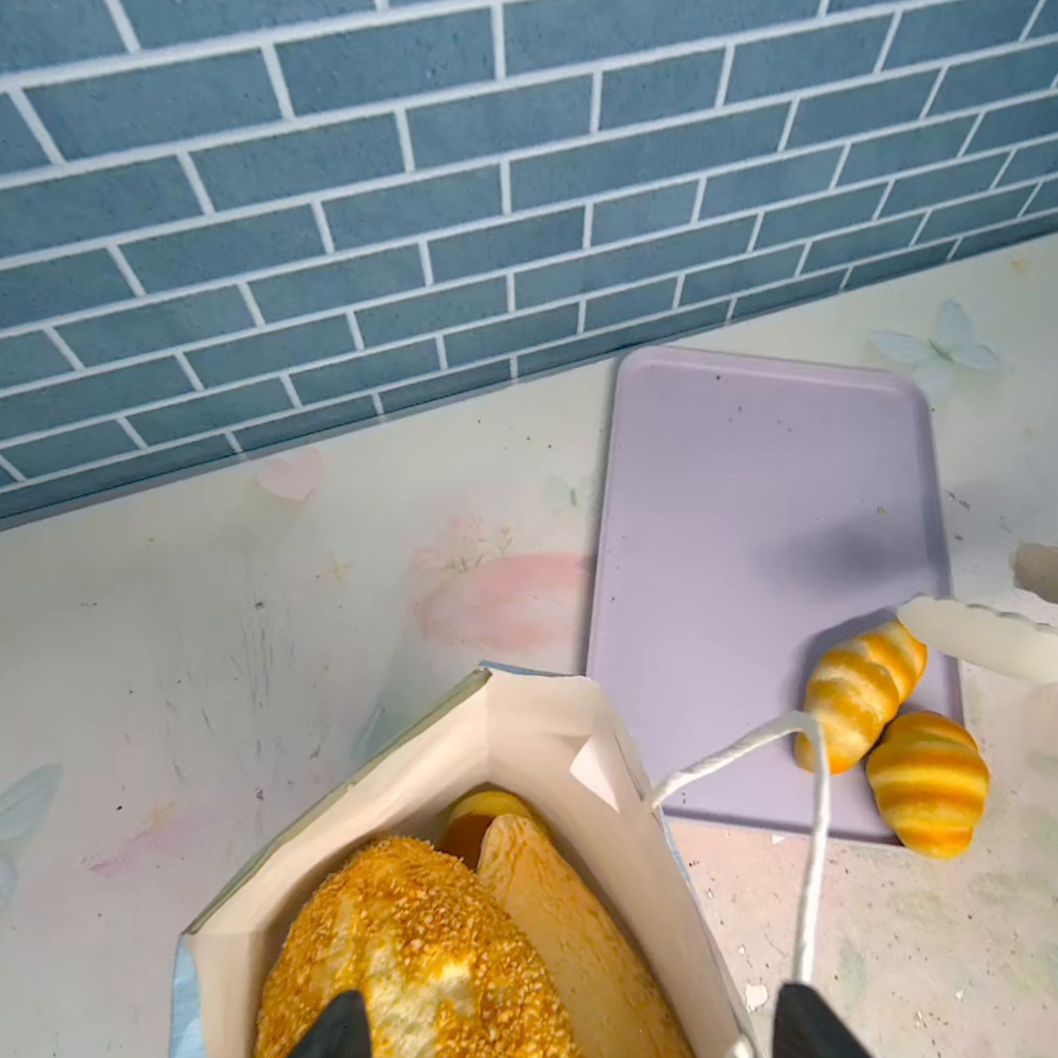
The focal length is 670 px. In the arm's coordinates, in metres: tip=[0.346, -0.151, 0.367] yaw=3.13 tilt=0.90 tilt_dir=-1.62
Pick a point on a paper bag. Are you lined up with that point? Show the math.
Paper bag: at (523, 732)
Spot straight below the gripper: (541, 987)
Error right in the image ≈ -0.008 m
Error up in the image ≈ 0.080 m
Image right, in the arm's axes = (cos(yaw), sin(yaw)) = (cos(3.13), sin(3.13)) = (-1.000, 0.012)
Image up, in the arm's axes = (-sin(yaw), cos(yaw)) = (-0.012, -1.000)
Move = error right · image right + error up · image up = -0.008 · (-1.000, 0.012) + 0.080 · (-0.012, -1.000) = (0.007, -0.080) m
Goal = tip + move = (0.346, -0.151) + (0.007, -0.080) = (0.353, -0.231) m
Distance to move = √(0.007² + (-0.080)²) = 0.080 m
Lined up (within 0.02 m)? 0.080 ≥ 0.02, so no
